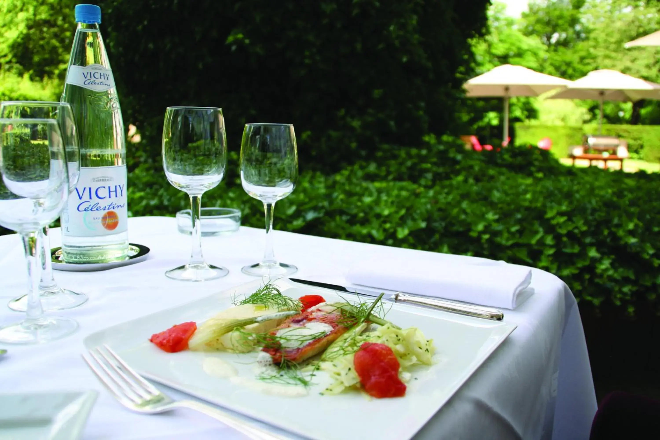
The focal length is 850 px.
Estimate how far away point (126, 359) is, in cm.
69.1
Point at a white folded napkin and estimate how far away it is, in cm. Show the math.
Location: (449, 280)
Endpoints: (348, 271), (532, 289)
Span in pixels = √((532 − 348)² + (289 − 271)²) = 185 px
Physical span ≈ 18.9 cm
Distance from the camera = focal length × physical span ÷ span in pixels = 850 × 18.9 ÷ 185 = 86.8 cm
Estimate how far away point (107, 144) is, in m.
1.017
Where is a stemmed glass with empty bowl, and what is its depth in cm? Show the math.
Location: (194, 173)
Endpoints: (193, 107), (197, 279)
Span in pixels = √((197 − 193)² + (279 − 107)²) = 172 px
Physical span ≈ 18.5 cm
Distance from the camera = focal length × physical span ÷ span in pixels = 850 × 18.5 ÷ 172 = 91.4 cm
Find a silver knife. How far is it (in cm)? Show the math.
Location: (418, 300)
Endpoints: (289, 278), (503, 316)
Span in pixels = √((503 − 289)² + (316 − 278)²) = 217 px
Physical span ≈ 20.7 cm
Distance from the camera = focal length × physical span ÷ span in pixels = 850 × 20.7 ÷ 217 = 81.1 cm
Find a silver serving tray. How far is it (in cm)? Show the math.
Location: (94, 266)
Endpoints: (53, 264), (148, 256)
Span in pixels = √((148 − 53)² + (264 − 256)²) = 95 px
Physical span ≈ 11.5 cm
Distance from the camera = focal length × physical span ÷ span in pixels = 850 × 11.5 ÷ 95 = 102.9 cm
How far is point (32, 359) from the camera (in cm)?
72.0
